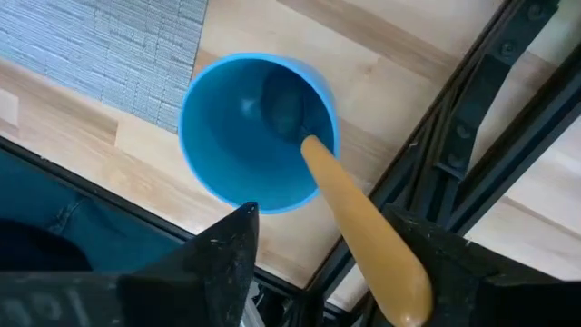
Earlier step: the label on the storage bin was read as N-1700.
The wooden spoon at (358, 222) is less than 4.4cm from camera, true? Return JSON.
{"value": false}
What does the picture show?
A gripper's view of a blue cup on a light wood surface, with a tan-handled utensil reaching into it and a grey woven mat nearby.
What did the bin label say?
The bin label said N-1700.
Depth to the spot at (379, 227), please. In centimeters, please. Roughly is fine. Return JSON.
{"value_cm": 8}
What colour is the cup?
The cup is blue.
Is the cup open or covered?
The cup is open at the top.
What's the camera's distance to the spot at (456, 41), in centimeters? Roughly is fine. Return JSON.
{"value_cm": 19}
